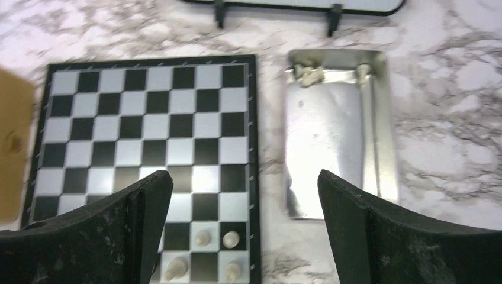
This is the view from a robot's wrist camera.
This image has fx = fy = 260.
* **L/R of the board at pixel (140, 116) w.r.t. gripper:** left
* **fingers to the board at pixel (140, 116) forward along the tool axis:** 14.8 centimeters
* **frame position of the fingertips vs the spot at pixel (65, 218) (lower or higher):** higher
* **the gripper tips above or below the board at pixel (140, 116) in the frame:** below
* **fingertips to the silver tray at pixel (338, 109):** 21.5 centimeters
